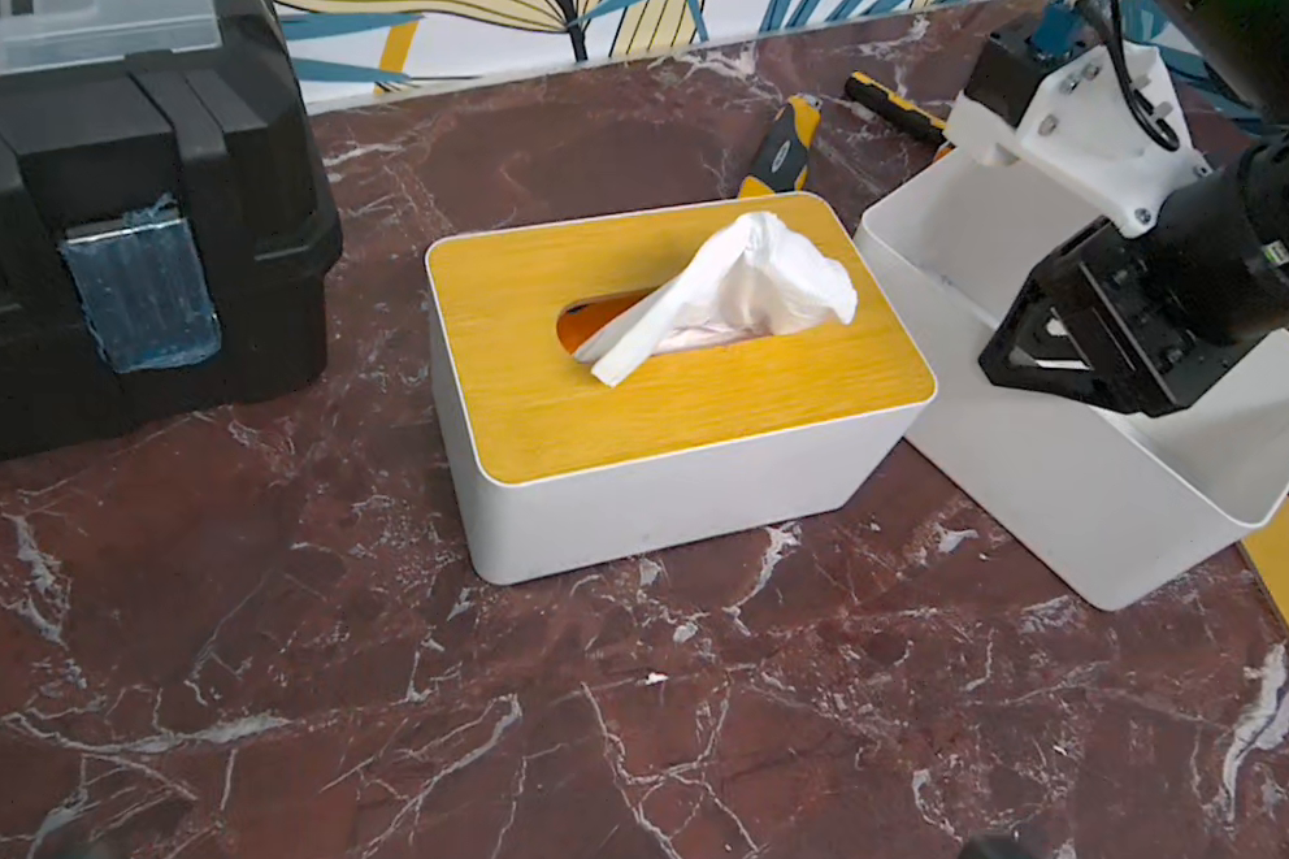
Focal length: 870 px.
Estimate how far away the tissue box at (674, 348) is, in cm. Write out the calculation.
Actual size ~ 14.8 cm
Endpoints: (643, 211), (717, 534)
Size in pixels = sqrt((717 - 643)**2 + (534 - 211)**2) = 331 px
Depth = focal length * actual size / size in pixels = 870 * 14.8 / 331 = 38.9 cm
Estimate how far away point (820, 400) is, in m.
0.373
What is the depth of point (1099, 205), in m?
0.335
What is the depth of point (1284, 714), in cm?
41.9
